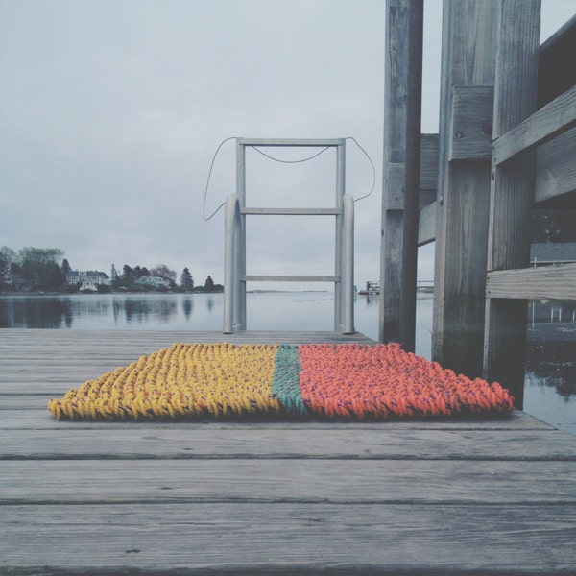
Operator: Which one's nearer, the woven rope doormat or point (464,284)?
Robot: woven rope doormat
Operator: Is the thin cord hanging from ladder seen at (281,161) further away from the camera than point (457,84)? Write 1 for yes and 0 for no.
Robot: 1
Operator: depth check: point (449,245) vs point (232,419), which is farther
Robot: point (449,245)
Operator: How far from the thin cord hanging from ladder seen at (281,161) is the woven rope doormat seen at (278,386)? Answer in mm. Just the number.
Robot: 1303
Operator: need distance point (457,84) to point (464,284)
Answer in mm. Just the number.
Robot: 409
